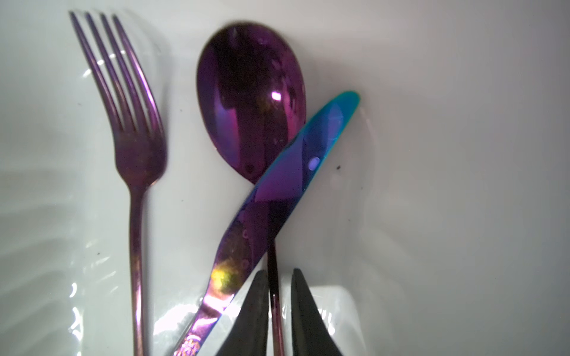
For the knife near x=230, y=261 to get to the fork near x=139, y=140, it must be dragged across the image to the left.
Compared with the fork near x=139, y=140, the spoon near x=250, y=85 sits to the right in the photo.
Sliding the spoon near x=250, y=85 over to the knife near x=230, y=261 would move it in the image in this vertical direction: down.
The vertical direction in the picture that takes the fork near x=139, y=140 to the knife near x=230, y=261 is down.
